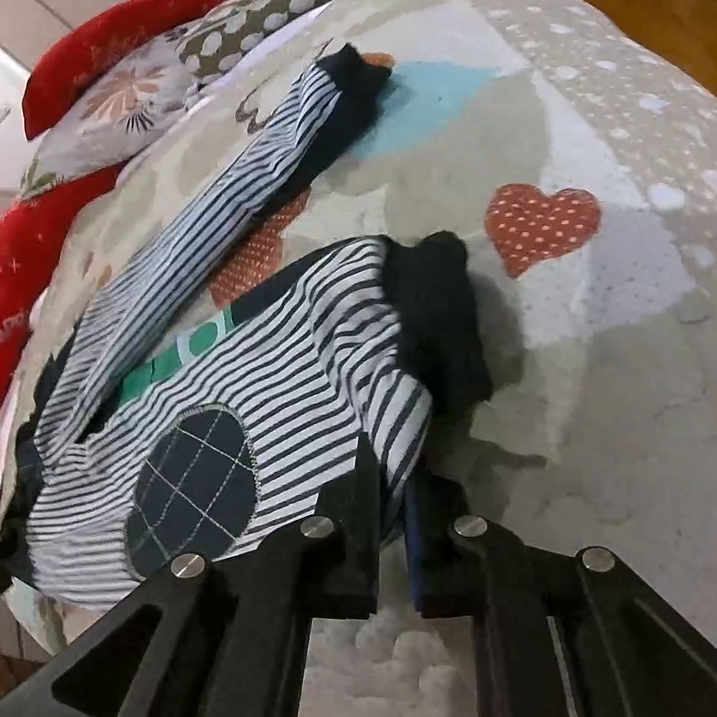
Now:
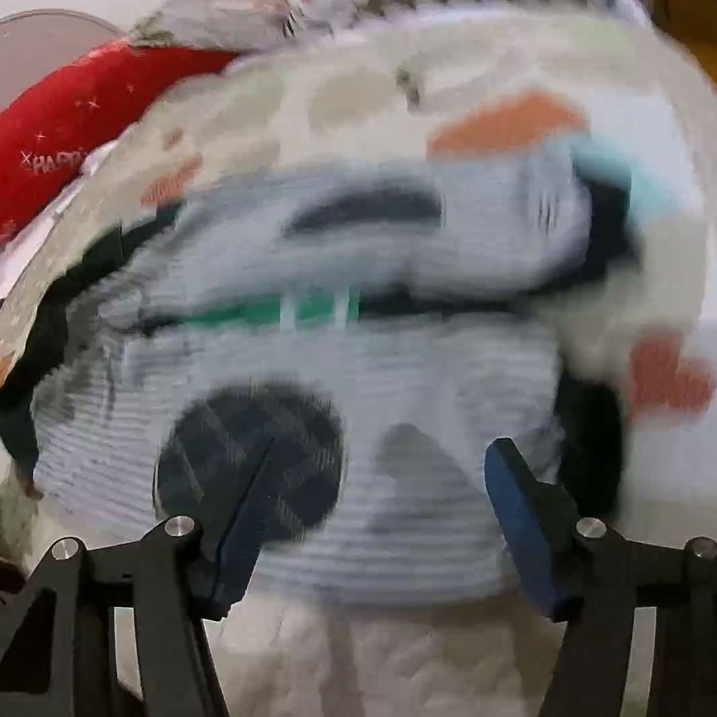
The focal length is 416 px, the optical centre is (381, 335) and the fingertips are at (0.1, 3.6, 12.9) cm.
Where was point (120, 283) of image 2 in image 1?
[63, 397]
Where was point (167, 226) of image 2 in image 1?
[79, 330]
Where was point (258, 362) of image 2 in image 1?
[173, 402]
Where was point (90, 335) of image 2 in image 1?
[57, 453]
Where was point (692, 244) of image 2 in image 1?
[523, 94]
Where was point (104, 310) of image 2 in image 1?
[60, 427]
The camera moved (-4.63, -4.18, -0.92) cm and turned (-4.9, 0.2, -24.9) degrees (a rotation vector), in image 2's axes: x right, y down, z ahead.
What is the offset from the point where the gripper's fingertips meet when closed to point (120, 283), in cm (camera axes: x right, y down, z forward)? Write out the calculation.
In image 1: (63, 397)
Lens distortion: too large to triangulate
Depth ≈ 26.4 cm
Right of the camera ≈ -19.5 cm
Down from the camera ≈ -3.8 cm
Offset = (right, down, depth) - fingertips = (-19.5, -3.8, 26.4) - (0.1, 3.6, 12.9) = (-19.6, -7.4, 13.5) cm
Would the fingertips close on that exact spot? no
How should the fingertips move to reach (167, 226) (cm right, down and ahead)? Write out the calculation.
In image 1: (79, 330)
Lens distortion: too large to triangulate
Depth ≈ 28.7 cm
Right of the camera ≈ -16.8 cm
Down from the camera ≈ -8.5 cm
Offset = (right, down, depth) - fingertips = (-16.8, -8.5, 28.7) - (0.1, 3.6, 12.9) = (-16.9, -12.1, 15.8) cm
Would the fingertips close on that exact spot? no
